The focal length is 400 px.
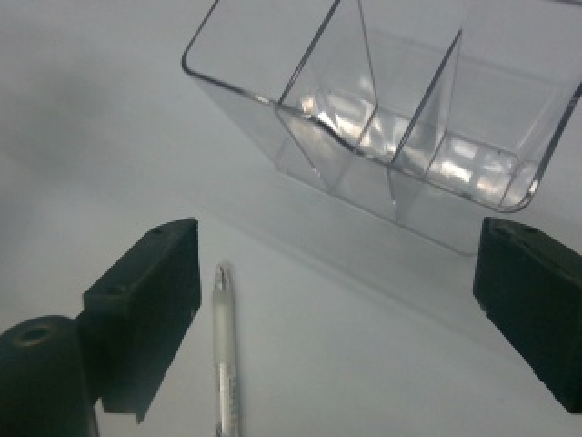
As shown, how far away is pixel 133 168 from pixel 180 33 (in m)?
0.109

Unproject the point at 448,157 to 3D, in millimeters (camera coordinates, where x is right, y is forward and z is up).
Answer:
(85, 212, 33)

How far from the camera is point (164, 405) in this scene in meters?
0.228

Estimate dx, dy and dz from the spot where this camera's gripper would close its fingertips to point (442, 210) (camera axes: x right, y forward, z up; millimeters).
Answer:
(46, 37, 10)

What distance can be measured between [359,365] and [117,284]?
16.1cm

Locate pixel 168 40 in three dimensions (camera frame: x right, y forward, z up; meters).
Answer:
(-0.092, 0.300, 0.134)

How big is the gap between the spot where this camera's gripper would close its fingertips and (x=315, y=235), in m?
0.114

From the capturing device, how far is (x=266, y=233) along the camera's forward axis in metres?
0.236

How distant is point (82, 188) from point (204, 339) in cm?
14.9

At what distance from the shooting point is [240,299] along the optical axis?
231mm

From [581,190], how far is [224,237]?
0.192 m

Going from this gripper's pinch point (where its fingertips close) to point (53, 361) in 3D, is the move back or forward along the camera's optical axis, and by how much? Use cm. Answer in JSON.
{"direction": "back", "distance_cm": 5.4}

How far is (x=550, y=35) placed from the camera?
0.125m

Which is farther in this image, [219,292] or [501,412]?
[219,292]

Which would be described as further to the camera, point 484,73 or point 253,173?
point 253,173

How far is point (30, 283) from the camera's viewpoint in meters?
0.283

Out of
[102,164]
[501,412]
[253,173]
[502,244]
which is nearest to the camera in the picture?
[502,244]

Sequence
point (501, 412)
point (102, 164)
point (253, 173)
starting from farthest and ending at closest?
point (102, 164) > point (253, 173) > point (501, 412)

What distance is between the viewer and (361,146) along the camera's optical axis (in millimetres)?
229

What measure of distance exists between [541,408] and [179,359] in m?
0.187

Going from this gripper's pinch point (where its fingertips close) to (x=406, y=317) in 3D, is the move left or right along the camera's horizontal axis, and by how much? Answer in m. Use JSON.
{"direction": "right", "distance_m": 0.047}

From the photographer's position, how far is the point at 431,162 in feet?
0.702

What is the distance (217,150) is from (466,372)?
0.193m

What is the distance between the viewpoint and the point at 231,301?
0.228 metres

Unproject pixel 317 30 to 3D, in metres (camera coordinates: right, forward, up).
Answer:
(0.011, 0.168, 0.081)

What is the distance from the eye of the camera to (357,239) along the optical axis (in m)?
0.217
